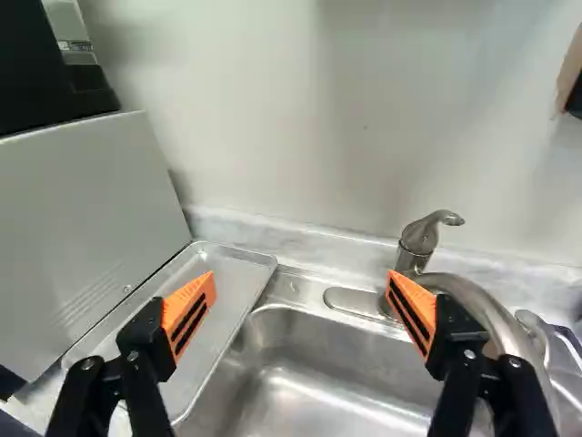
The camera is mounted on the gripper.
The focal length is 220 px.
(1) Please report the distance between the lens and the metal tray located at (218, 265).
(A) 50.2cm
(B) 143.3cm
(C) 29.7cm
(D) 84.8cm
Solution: (A) 50.2cm
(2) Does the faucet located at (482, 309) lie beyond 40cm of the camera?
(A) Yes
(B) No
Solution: (B) No
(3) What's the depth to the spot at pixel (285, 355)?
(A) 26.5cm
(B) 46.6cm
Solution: (B) 46.6cm
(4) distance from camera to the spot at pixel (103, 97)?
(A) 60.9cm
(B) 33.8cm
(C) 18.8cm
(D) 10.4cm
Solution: (B) 33.8cm
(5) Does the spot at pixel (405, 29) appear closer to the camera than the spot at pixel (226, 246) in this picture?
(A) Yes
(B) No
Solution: (A) Yes
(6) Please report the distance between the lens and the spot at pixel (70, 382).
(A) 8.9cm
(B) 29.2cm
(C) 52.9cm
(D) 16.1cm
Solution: (A) 8.9cm
